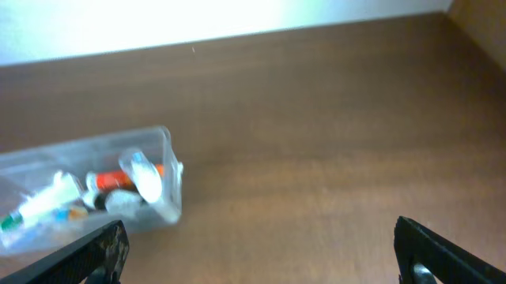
How far would the fingers have to move in a straight line to touch the container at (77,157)? (Unit: centimeters) Answer in a sentence.
From the fingertips, the distance to the container comes to 44.0 centimetres.

